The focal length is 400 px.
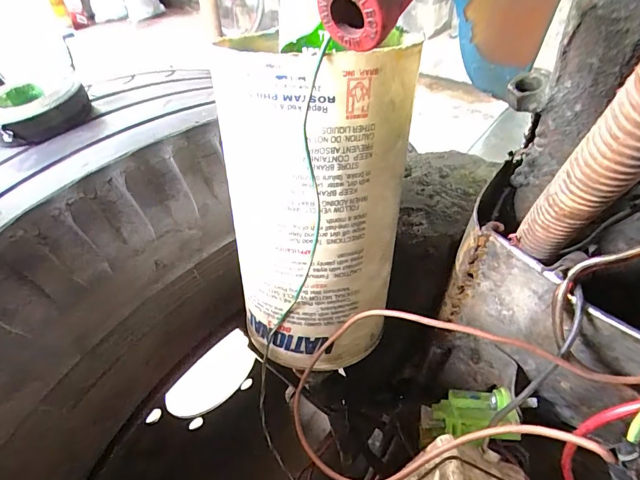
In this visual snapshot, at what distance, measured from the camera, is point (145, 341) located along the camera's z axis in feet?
0.770

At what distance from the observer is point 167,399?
18.92 inches

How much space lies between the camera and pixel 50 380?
202 millimetres

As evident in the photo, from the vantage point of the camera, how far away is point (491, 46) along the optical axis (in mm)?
231

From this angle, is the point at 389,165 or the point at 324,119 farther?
the point at 389,165

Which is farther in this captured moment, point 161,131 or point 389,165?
point 161,131

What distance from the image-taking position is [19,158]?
22.3 centimetres

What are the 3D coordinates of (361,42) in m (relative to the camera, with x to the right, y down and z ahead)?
(0.011, -0.053, 0.107)

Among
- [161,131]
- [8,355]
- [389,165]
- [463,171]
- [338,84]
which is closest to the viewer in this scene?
[338,84]

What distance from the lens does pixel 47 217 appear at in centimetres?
19.7

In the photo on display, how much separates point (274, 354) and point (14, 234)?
0.468 ft

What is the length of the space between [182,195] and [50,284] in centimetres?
8.0

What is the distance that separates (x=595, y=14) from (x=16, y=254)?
268 millimetres

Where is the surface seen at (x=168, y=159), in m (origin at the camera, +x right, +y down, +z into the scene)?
(-0.087, -0.046, 0.226)

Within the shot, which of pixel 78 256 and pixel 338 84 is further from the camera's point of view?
pixel 78 256

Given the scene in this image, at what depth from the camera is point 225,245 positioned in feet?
0.815

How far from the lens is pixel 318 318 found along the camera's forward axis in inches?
7.77

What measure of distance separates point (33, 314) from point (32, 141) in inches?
4.11

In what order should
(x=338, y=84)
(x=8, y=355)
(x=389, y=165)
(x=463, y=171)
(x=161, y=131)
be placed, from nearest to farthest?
1. (x=338, y=84)
2. (x=389, y=165)
3. (x=8, y=355)
4. (x=161, y=131)
5. (x=463, y=171)

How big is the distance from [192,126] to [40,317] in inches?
5.13

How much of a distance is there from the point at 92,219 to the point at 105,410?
0.118m

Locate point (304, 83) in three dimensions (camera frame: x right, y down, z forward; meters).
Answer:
(-0.006, -0.054, 0.138)

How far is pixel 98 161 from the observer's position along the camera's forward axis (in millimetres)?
214
